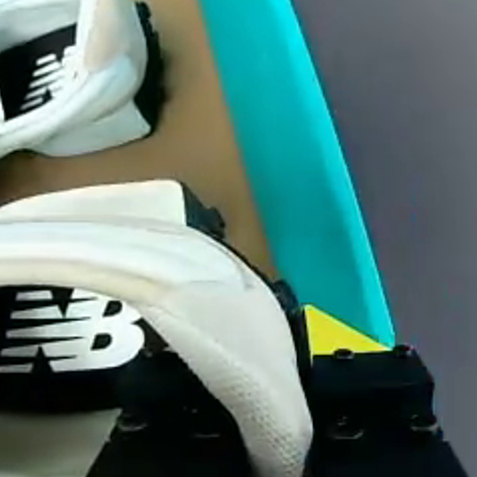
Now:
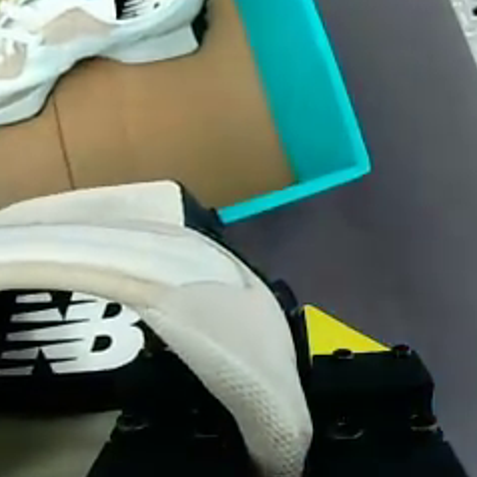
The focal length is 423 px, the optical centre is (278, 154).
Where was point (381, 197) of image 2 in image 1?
[417, 323]
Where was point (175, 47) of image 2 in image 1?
[120, 132]
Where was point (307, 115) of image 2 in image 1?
[314, 266]
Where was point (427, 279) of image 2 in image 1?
[465, 410]
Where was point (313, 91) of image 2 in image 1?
[324, 242]
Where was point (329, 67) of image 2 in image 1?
[353, 227]
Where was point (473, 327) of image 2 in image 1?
out of view
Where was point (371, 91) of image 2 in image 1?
[411, 174]
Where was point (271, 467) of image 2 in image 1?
on the gripper
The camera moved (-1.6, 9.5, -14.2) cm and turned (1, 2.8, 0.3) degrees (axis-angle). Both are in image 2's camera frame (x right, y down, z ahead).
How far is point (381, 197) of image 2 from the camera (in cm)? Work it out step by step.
Same point in image 1: (417, 323)
Lens distortion: too large to triangulate
Depth ≈ 45.5 cm
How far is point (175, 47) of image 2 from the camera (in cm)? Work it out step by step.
Same point in image 1: (120, 132)
Lens distortion: too large to triangulate
Depth ≈ 39.0 cm
